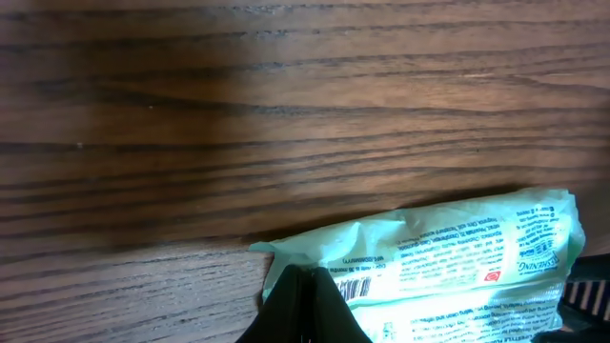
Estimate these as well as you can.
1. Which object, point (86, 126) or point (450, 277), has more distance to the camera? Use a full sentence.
Comparing point (450, 277) and point (86, 126), the more distant object is point (450, 277).
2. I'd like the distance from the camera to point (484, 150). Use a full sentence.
The distance between the lens and point (484, 150) is 4.8 inches.
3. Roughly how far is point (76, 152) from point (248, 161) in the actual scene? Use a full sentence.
The Euclidean distance from point (76, 152) to point (248, 161) measures 1.7 inches.
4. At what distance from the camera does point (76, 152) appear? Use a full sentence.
The estimated depth of point (76, 152) from the camera is 3.0 inches.
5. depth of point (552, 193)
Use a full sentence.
The distance from the camera to point (552, 193) is 4.7 inches.
